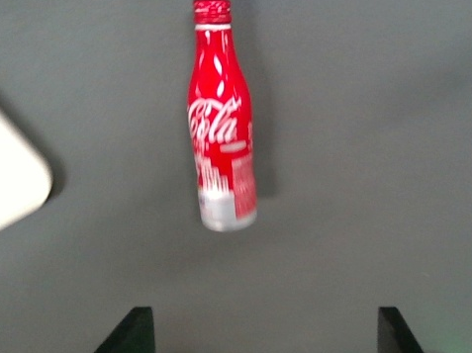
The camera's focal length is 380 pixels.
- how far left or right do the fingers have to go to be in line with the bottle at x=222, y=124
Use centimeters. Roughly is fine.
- left by 4cm
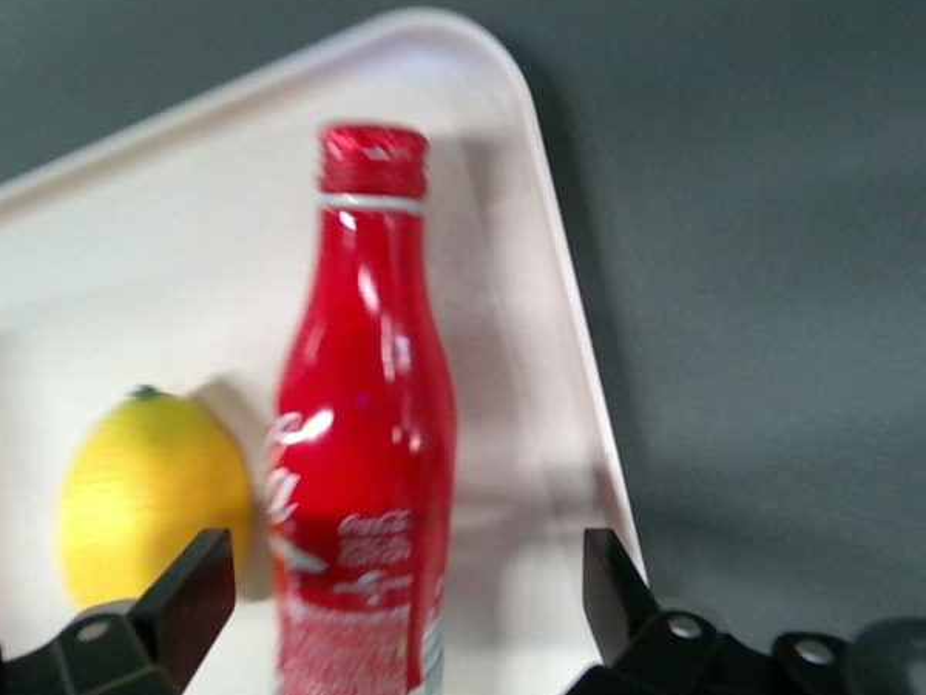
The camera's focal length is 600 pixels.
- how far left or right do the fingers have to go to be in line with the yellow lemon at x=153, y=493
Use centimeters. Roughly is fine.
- left by 7cm
